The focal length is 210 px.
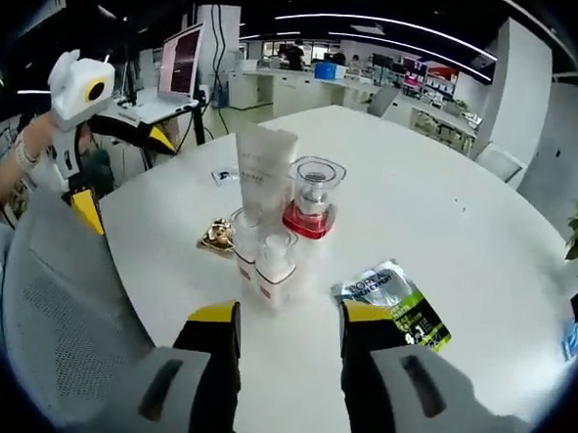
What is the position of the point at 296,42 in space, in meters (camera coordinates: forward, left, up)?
(3.940, -0.187, 4.518)

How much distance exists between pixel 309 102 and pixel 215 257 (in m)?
2.678

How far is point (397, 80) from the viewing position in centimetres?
347.9

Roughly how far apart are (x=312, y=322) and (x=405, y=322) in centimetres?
11.8

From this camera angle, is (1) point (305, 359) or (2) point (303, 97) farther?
(2) point (303, 97)

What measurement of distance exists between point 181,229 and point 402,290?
1.135ft

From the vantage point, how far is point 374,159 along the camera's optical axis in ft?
1.703

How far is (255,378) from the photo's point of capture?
16.1 cm

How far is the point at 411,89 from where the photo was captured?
336.9 cm

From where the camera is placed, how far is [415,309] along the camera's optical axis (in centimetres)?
21.3

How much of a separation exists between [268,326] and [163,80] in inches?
31.37

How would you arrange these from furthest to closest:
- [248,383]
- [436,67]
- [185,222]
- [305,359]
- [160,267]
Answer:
[436,67] > [185,222] > [160,267] > [305,359] > [248,383]

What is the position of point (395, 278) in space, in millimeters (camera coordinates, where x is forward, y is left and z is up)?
(252, -149, -87)

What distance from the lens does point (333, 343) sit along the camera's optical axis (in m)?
0.193

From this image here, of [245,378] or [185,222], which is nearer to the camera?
[245,378]

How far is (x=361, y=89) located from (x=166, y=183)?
2405 millimetres

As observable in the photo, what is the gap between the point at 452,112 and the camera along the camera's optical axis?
2.498 m

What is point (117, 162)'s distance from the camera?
3.581ft

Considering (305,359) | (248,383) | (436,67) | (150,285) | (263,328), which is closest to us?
(248,383)

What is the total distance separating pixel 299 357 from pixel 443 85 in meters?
5.776

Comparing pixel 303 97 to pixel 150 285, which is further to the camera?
pixel 303 97

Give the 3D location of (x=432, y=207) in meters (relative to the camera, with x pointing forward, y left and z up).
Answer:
(0.377, -0.318, 0.017)

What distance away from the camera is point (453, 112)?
2.485 meters
